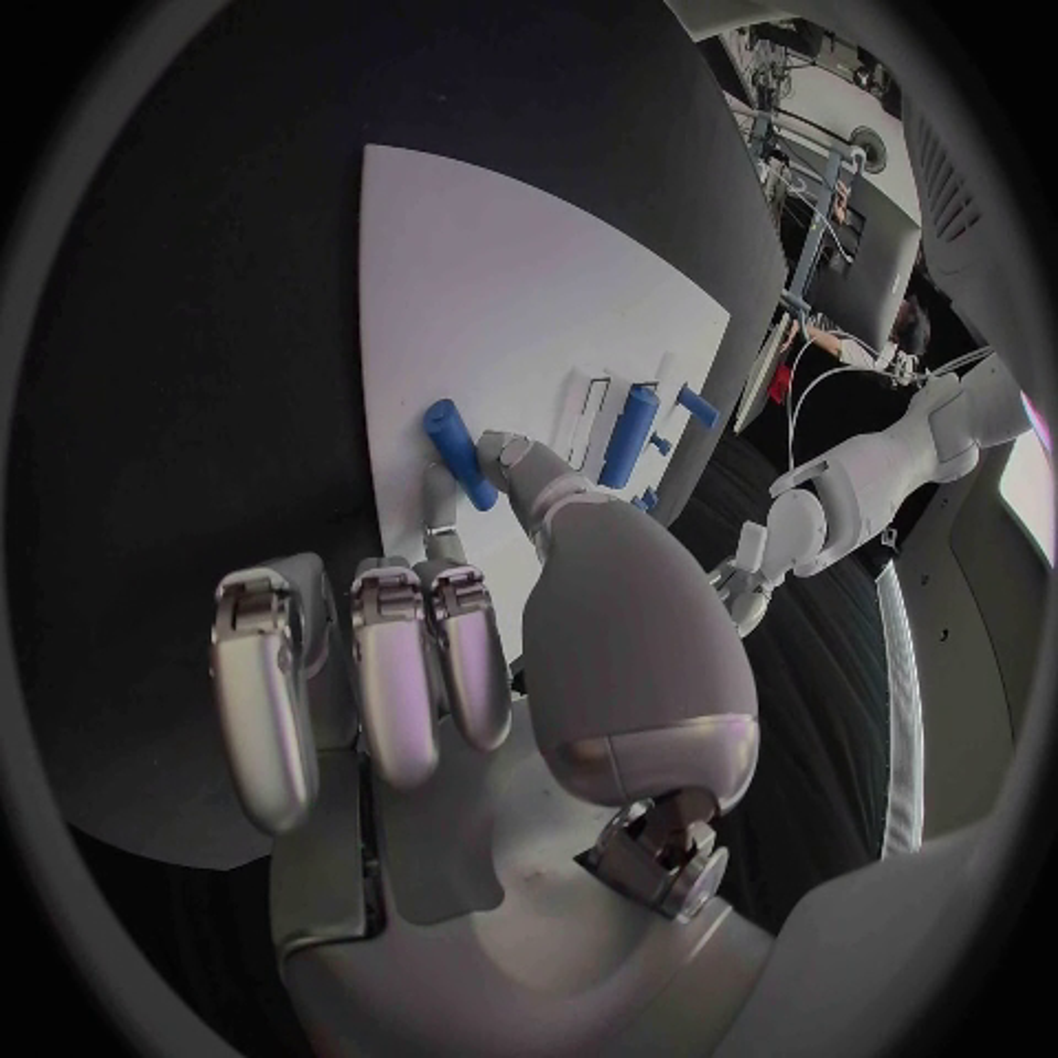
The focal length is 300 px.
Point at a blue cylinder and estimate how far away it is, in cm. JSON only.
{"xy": [441, 419], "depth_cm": 10.9}
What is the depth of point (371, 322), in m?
0.078
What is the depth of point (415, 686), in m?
0.066
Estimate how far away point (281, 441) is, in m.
0.079
